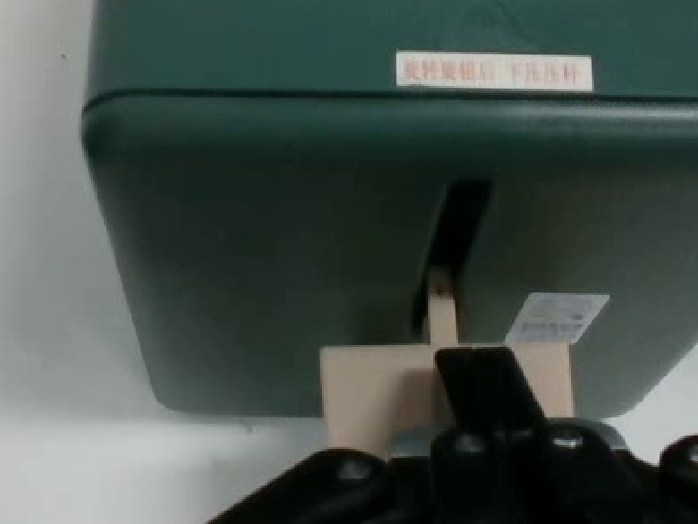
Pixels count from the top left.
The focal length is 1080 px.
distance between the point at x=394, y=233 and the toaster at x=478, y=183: 22 millimeters.
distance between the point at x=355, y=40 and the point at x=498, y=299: 74 millimeters.
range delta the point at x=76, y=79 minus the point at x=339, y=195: 176 millimeters.
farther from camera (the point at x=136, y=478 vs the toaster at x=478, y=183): The point at x=136, y=478.
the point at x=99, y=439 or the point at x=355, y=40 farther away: The point at x=99, y=439.
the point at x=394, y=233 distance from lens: 205 millimeters.
